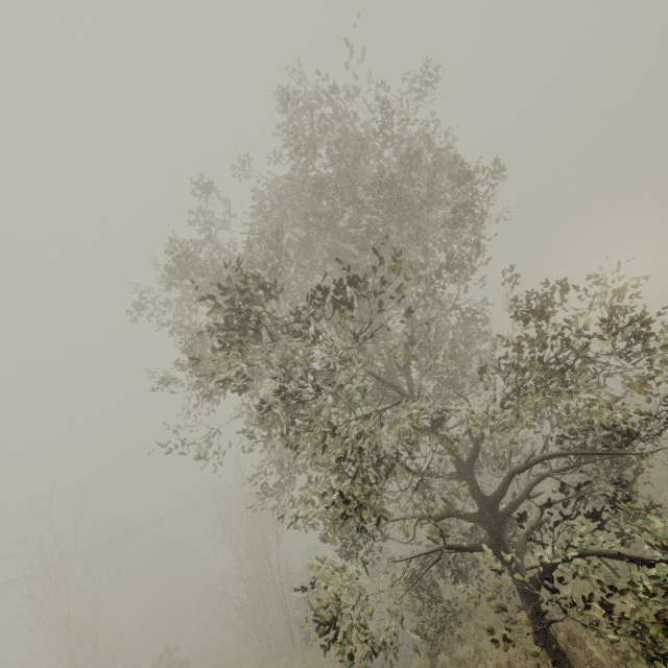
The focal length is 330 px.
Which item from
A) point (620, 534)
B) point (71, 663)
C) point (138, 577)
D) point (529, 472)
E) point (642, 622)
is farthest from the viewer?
point (138, 577)

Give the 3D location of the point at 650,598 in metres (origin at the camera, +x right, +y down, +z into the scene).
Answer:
(4.33, 3.61, 4.56)

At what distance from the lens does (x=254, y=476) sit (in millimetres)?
10414

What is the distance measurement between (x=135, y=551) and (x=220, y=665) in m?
29.1

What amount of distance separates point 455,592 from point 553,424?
11.5m

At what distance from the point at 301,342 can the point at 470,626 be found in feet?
38.3

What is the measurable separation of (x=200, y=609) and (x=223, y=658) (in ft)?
85.5

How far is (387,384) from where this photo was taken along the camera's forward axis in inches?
314

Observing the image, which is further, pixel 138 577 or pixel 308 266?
pixel 138 577

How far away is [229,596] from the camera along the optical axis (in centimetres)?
2230

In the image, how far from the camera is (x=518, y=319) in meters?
5.86

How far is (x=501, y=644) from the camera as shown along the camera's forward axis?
31.9ft

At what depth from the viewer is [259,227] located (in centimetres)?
1014

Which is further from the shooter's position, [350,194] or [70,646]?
[70,646]

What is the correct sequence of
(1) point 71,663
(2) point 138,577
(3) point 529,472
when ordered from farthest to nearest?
(2) point 138,577
(1) point 71,663
(3) point 529,472

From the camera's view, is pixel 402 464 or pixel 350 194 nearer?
pixel 402 464

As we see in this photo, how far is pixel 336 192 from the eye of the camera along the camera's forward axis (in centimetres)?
834

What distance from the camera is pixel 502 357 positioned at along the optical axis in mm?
7406

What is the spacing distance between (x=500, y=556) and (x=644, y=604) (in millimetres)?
2886

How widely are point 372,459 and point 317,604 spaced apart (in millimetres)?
18246
